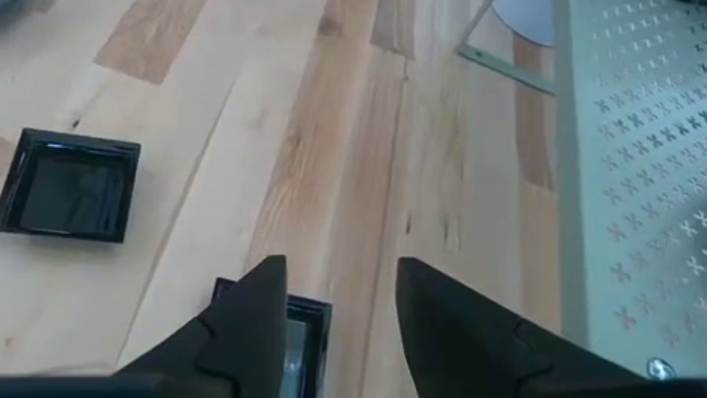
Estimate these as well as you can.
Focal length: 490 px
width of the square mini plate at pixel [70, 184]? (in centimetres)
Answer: I'd put it at 6.1 centimetres.
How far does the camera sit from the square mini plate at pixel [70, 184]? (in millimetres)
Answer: Its depth is about 263 millimetres.
